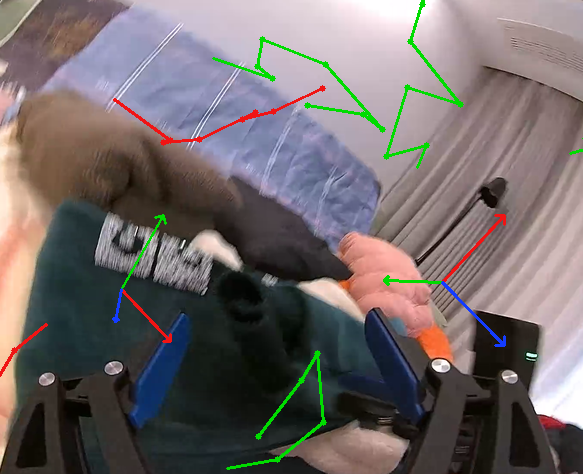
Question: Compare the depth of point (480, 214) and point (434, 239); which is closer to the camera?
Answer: point (480, 214)

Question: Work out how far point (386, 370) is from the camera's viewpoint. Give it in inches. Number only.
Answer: 3.5

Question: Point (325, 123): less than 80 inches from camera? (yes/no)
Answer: yes

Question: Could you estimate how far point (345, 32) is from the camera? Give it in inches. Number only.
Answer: 39.4

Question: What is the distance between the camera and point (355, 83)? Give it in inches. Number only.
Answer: 46.0

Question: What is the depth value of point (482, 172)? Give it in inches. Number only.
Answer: 47.1

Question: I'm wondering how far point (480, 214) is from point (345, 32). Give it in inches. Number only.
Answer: 45.2

